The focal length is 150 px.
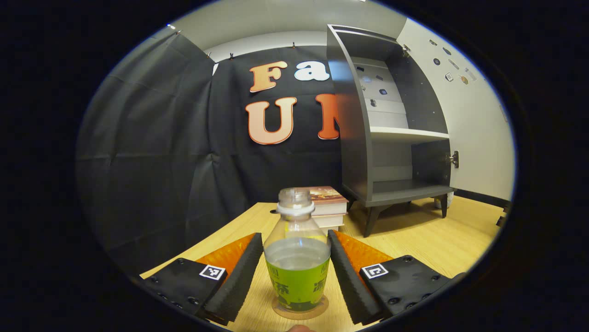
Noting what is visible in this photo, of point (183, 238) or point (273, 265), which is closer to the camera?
point (273, 265)

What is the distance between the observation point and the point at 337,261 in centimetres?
9.0

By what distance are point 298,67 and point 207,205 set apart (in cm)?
116.4

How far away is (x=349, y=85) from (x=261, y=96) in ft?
2.005

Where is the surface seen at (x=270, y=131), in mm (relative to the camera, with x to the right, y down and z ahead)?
(-133, -233, 814)

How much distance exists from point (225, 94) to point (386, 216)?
1207 mm

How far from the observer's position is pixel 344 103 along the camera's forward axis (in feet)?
1.601

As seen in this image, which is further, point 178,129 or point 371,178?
point 178,129

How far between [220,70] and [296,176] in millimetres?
1072

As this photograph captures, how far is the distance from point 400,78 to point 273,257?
3.072 feet

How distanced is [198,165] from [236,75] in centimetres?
77.2

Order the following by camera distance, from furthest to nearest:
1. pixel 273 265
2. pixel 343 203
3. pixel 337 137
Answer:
pixel 337 137 > pixel 343 203 > pixel 273 265

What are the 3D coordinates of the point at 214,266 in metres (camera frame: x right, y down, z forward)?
(-0.055, 0.078, 0.069)

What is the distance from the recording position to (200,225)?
657mm

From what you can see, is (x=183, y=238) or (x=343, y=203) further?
(x=183, y=238)

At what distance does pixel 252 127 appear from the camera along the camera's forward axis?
32.56 inches

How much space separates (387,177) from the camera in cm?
56.8

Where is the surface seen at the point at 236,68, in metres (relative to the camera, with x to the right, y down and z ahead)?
(-0.440, -0.866, 0.821)

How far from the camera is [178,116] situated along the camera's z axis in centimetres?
56.1

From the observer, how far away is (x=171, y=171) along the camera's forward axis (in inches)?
21.02

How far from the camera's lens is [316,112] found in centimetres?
75.7

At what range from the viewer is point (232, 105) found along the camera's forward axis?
0.846m

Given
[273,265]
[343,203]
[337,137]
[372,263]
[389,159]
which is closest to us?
[372,263]
